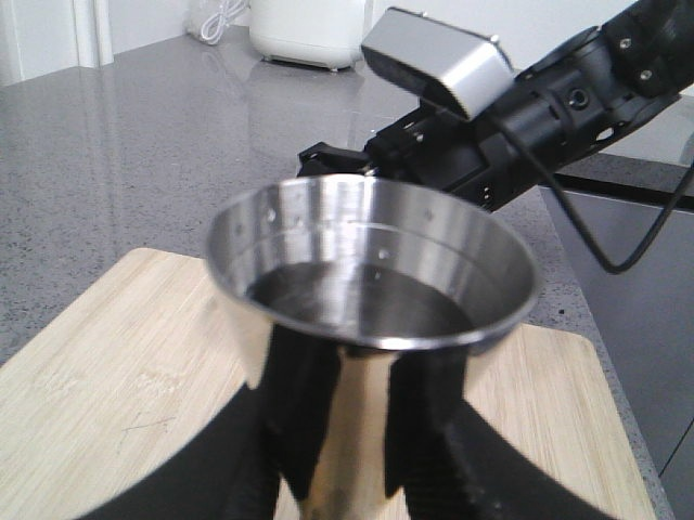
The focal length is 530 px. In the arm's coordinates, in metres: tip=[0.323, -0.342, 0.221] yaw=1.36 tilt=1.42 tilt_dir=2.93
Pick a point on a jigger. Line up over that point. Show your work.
Jigger: pixel (369, 272)
Going straight down, the gripper lands at: (345, 390)
Error right in the picture ≈ 0.003 m
Error up in the picture ≈ 0.003 m
Picture right, in the arm's axes = (cos(yaw), sin(yaw)) = (cos(1.36), sin(1.36)) = (0.209, 0.978)
Picture up, in the arm's axes = (-sin(yaw), cos(yaw)) = (-0.978, 0.209)
Move = error right * picture right + error up * picture up = 0.003 * (0.209, 0.978) + 0.003 * (-0.978, 0.209) = (-0.002, 0.004) m
New position = tip + move = (0.323, -0.342) + (-0.002, 0.004) = (0.321, -0.338) m
Length of the move = sqrt((-0.002)^2 + 0.004^2) = 0.004 m
Lined up before the move (within 0.02 m)? 0.004 < 0.02, so yes
